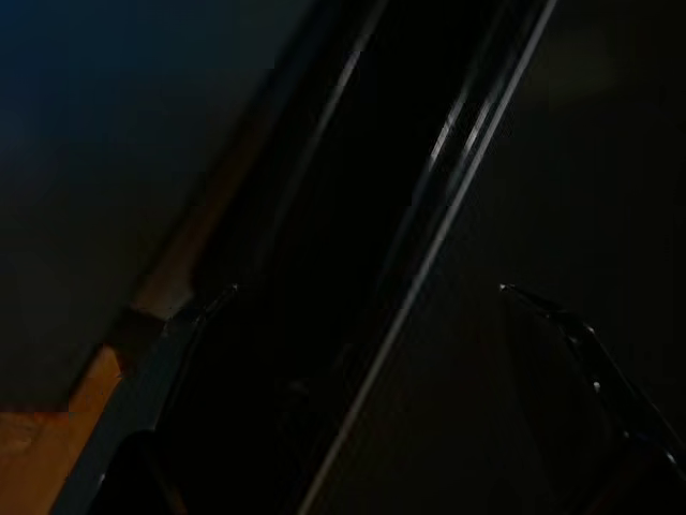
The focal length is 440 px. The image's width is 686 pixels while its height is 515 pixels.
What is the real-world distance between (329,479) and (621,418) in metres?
0.079

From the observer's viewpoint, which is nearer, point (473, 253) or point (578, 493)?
point (578, 493)

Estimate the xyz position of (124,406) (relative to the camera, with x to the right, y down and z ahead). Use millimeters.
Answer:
(-35, 23, 66)

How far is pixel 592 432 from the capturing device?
0.229 feet

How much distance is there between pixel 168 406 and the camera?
0.222ft

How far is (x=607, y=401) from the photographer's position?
69 millimetres

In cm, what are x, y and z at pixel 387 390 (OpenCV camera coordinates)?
(1.2, 3.8, 12.3)

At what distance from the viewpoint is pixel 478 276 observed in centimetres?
13.0

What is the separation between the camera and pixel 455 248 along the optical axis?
131 millimetres

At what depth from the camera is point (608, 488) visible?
6.7 cm

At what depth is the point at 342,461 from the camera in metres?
0.119

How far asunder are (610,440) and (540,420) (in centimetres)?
1.9

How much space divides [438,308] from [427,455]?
4.2cm

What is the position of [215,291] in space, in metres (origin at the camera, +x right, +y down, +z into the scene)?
(-0.032, 0.009, 0.106)

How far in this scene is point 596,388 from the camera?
7.1cm

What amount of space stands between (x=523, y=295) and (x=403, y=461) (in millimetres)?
59

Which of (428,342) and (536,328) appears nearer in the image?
(536,328)

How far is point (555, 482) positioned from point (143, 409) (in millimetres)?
72

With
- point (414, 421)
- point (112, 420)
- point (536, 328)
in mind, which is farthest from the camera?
point (414, 421)

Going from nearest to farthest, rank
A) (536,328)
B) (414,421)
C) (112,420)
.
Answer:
1. (112,420)
2. (536,328)
3. (414,421)

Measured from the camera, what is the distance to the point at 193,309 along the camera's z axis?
85 millimetres

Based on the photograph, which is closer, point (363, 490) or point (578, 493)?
point (578, 493)

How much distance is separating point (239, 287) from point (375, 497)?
6.9 cm
